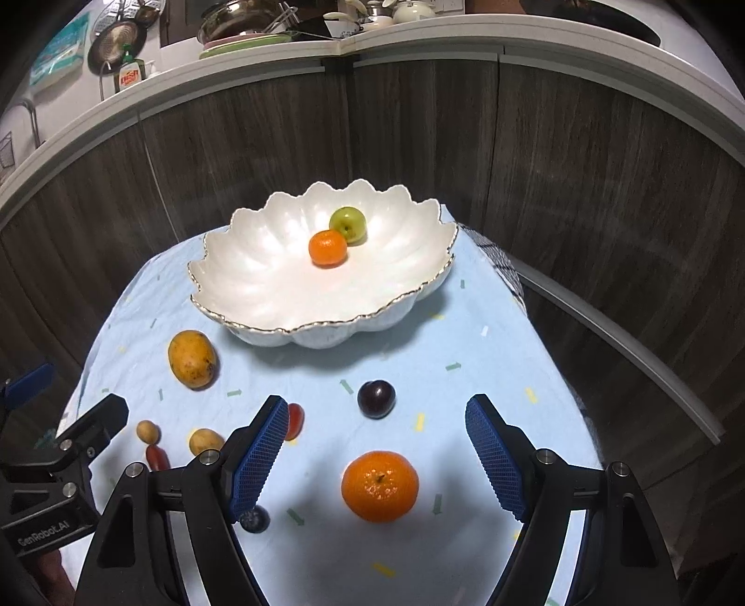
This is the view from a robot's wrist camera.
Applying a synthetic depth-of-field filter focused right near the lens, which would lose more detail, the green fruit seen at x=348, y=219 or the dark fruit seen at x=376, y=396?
the green fruit
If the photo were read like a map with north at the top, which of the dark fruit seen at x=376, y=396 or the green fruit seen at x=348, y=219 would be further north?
the green fruit
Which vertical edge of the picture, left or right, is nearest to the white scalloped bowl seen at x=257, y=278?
left
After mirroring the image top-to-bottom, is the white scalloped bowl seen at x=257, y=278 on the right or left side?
left
